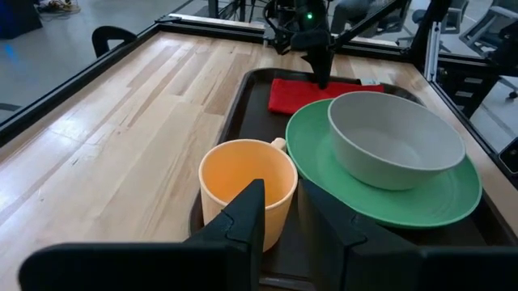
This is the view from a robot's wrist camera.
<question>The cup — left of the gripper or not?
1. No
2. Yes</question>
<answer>2.</answer>
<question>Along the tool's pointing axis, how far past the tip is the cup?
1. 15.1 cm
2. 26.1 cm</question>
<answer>1.</answer>
